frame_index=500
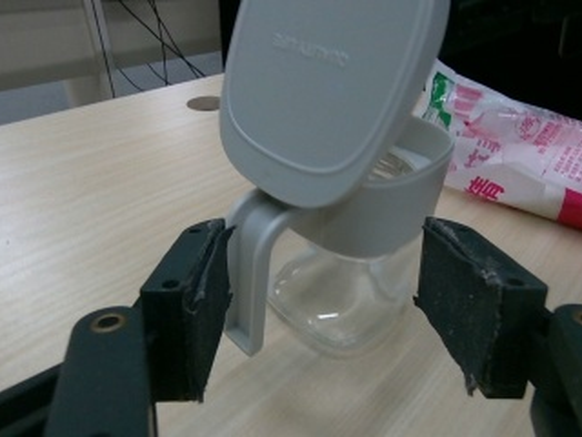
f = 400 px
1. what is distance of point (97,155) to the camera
Approximately 0.364 m.
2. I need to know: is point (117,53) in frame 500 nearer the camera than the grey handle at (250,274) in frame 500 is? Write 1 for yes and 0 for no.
0
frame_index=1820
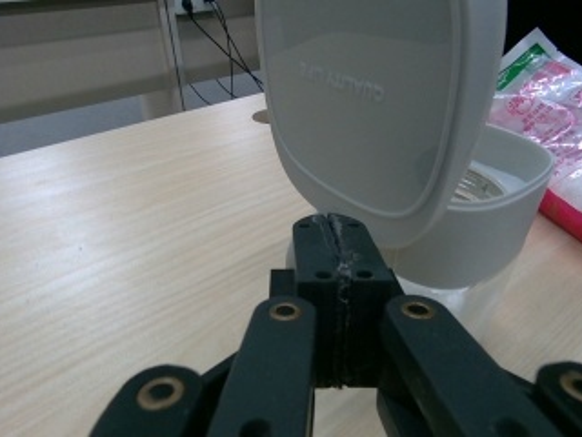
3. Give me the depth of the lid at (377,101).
About 0.103 m.
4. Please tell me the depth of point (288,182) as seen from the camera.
It's about 0.344 m away.
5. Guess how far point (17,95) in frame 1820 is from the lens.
About 1.462 m from the camera.
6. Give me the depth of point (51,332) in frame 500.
Maybe 0.210 m.
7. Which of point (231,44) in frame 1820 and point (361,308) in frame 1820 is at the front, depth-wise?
point (361,308) in frame 1820
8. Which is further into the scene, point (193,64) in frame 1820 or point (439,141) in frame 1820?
Point (193,64) in frame 1820, I'd say.
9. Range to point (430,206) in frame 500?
Roughly 0.168 m.
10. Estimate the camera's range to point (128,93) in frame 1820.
Roughly 1.626 m.
